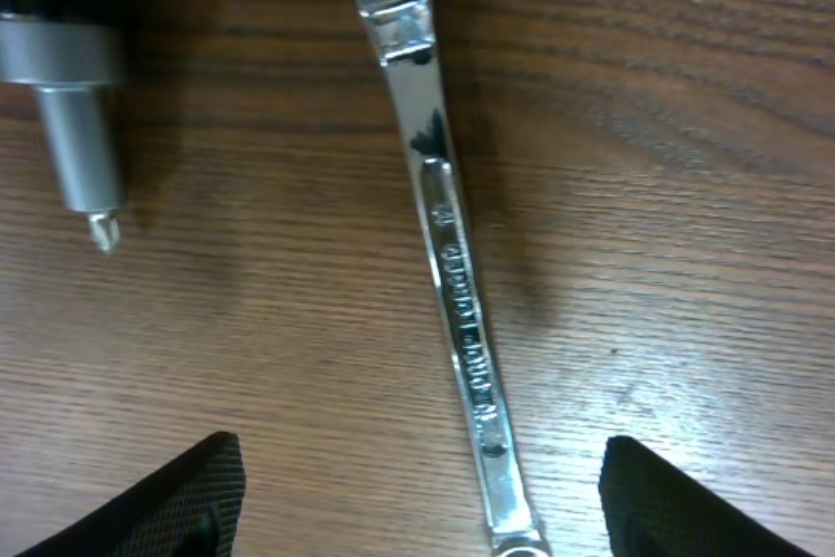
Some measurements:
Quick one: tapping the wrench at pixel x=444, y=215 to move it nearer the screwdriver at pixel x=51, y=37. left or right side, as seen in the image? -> right
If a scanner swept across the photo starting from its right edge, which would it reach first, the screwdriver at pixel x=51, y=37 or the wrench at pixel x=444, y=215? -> the wrench
